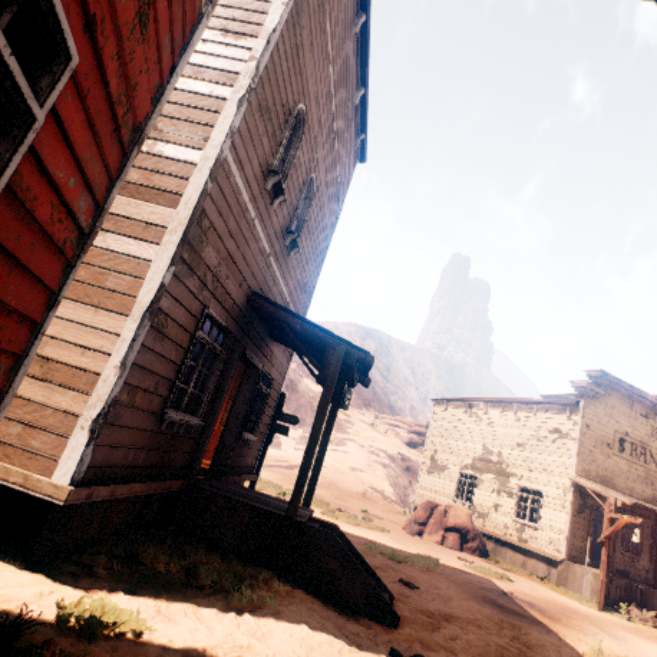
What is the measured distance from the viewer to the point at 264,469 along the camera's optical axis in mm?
29756

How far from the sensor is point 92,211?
3.04m

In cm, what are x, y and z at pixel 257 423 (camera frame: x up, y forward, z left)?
(-224, 1108, 168)

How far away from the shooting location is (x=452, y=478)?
25072 millimetres

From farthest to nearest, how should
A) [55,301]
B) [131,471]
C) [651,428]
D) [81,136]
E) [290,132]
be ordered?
[651,428] > [290,132] > [131,471] > [55,301] > [81,136]

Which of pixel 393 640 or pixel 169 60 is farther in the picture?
pixel 393 640

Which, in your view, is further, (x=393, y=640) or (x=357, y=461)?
(x=357, y=461)

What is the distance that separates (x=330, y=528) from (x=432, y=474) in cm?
1971

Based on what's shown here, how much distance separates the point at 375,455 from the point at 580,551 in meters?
22.9

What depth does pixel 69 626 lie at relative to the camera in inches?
137

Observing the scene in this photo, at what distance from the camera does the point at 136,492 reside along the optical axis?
18.5ft

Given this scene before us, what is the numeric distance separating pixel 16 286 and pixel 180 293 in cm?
304

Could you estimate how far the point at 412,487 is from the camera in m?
39.0

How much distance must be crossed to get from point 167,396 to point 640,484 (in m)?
22.6

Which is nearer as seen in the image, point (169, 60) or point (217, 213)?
point (169, 60)

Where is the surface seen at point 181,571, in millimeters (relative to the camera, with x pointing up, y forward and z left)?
(-2694, 5310, 1636)

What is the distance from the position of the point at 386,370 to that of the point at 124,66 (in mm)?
72583

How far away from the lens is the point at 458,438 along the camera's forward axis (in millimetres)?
25746

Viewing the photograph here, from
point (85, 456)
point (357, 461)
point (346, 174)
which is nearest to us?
point (85, 456)

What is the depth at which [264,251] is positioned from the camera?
318 inches

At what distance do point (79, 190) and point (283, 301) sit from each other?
7640 mm

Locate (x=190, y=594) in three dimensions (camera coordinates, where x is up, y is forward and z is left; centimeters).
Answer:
(-276, 497, 144)

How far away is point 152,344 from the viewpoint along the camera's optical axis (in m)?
5.18
